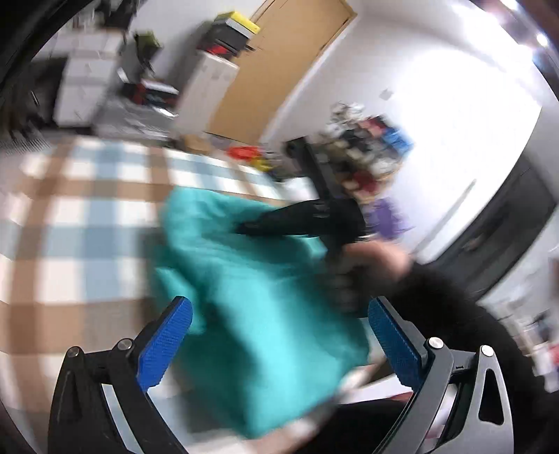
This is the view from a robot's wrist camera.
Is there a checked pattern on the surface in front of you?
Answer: Yes, it is checked.
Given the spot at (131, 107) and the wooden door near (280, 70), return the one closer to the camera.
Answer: the spot at (131, 107)
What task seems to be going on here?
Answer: Handling a piece of cloth, perhaps folding it.
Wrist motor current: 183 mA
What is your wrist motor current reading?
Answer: The wrist motor current is 183 mA.
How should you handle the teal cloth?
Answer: Pinch a fold gently and lift slowly.
